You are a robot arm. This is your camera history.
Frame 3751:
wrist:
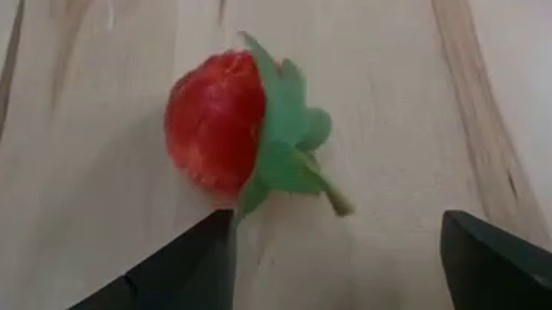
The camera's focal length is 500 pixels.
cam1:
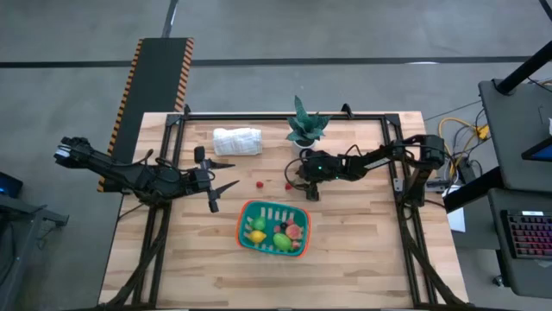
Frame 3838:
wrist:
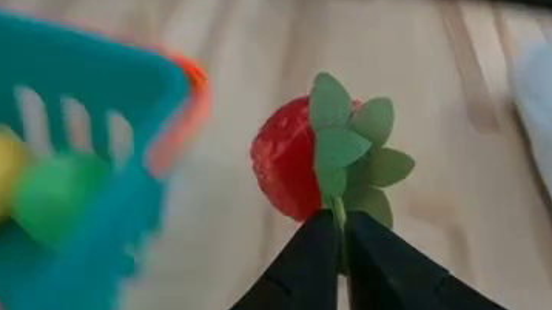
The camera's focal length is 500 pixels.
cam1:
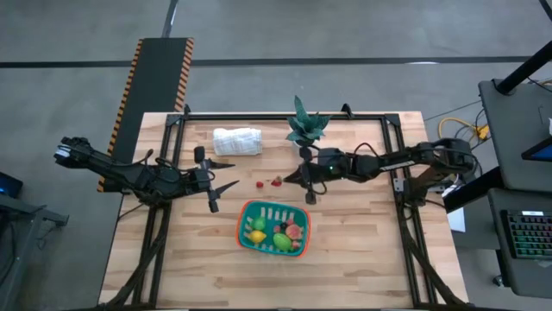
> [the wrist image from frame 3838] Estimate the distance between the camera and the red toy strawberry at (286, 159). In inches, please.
Around 5.1 in
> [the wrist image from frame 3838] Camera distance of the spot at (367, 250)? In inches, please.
Around 3.4 in
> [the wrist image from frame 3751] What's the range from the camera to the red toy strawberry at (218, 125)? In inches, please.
Around 4.4 in
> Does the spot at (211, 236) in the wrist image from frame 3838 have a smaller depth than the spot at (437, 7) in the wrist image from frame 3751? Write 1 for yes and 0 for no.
0
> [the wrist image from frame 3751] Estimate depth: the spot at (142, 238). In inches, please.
Around 4.7 in
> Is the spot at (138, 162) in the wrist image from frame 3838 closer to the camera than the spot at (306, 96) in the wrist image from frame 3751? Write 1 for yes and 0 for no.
0
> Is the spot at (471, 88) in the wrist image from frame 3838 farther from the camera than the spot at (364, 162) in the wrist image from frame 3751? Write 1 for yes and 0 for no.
1
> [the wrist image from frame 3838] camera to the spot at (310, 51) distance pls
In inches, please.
Around 16.6 in
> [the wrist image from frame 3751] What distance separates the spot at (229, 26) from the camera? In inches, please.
Around 5.7 in
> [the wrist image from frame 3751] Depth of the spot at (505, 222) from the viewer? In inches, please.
Around 4.9 in
